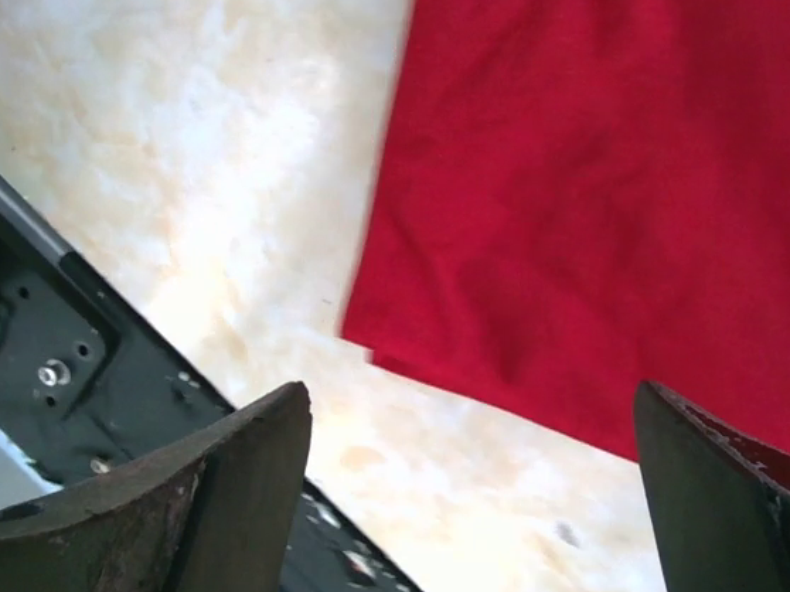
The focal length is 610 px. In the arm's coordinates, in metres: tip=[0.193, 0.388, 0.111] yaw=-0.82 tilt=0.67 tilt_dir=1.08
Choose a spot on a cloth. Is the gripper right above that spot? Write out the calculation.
Cloth: pixel (731, 194)
Spot straight below the gripper: (535, 303)
Error right in the image ≈ 0.068 m
Error up in the image ≈ 0.043 m
Image right, in the arm's axes = (cos(yaw), sin(yaw)) = (cos(-0.82), sin(-0.82)) = (0.682, -0.731)
Image up, in the arm's axes = (-sin(yaw), cos(yaw)) = (0.731, 0.682)
Move = error right × image right + error up × image up = 0.068 × (0.682, -0.731) + 0.043 × (0.731, 0.682) = (0.078, -0.020) m
New position = tip + move = (0.193, 0.388) + (0.078, -0.020) = (0.271, 0.368) m
Length of the move = √(0.078² + (-0.020)²) = 0.081 m
Lined up (within 0.02 m)? 0.081 ≥ 0.02, so no
